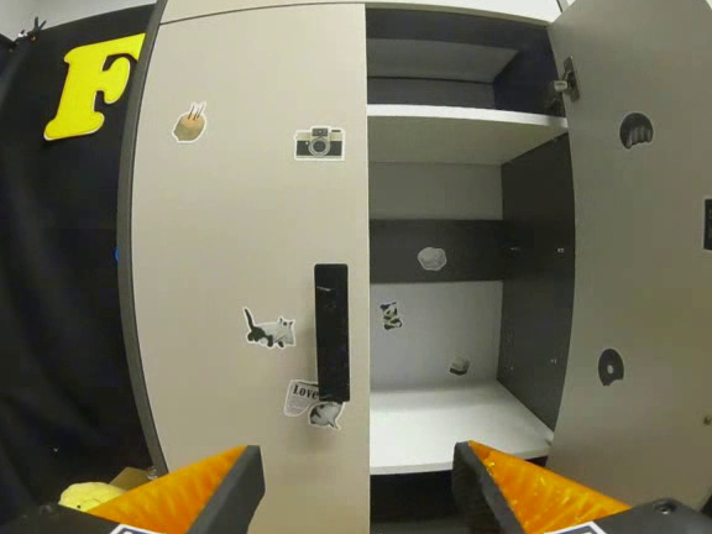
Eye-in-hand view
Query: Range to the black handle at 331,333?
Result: 13.9 in
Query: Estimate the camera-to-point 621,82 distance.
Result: 10.4 in
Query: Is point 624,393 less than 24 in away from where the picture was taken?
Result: Yep
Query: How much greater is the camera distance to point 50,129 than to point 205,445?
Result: 11.7 in
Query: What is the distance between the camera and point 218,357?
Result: 15.4 in
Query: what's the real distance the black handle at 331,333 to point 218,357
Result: 5.4 in
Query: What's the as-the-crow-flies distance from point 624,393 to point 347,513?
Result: 14.2 in
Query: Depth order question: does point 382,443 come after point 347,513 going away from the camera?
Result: Yep
